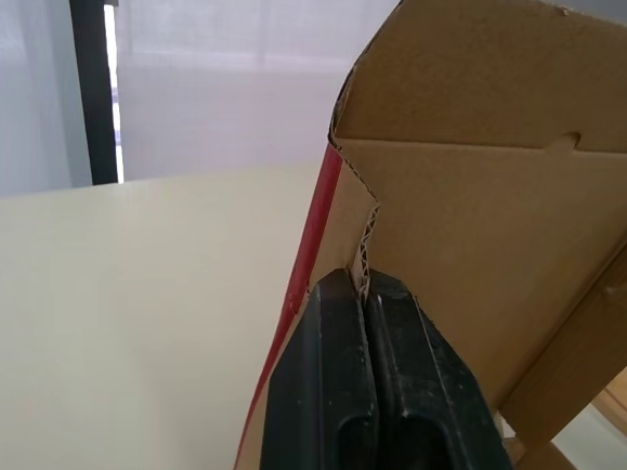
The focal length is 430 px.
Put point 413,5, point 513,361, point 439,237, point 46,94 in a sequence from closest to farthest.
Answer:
point 413,5 → point 439,237 → point 513,361 → point 46,94

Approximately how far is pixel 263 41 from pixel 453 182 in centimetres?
70.1

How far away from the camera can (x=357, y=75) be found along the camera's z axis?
0.260ft

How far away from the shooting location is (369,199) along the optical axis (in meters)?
0.081

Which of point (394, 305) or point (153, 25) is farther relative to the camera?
point (153, 25)

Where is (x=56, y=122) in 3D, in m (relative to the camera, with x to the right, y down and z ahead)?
(-0.359, -0.157, 0.600)

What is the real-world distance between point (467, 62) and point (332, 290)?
5.3 cm

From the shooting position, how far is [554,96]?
105 millimetres

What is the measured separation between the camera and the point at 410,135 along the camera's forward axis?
9.4 centimetres

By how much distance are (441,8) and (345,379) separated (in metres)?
0.064

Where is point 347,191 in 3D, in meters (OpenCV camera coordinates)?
(0.007, -0.009, 0.085)

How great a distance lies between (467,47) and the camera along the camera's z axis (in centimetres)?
8.2

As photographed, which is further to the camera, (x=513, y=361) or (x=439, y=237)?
(x=513, y=361)

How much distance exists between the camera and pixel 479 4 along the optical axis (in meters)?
0.076

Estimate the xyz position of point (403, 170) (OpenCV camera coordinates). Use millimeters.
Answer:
(21, -15, 101)

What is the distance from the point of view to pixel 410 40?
0.252 ft

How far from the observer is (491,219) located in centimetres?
13.1

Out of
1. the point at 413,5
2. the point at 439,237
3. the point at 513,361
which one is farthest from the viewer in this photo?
the point at 513,361

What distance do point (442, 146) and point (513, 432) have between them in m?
0.236

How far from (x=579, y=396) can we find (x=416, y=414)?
0.748 ft

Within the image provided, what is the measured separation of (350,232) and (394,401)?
0.037 metres

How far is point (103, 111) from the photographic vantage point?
2.053 ft

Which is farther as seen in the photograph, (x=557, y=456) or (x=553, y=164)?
(x=557, y=456)
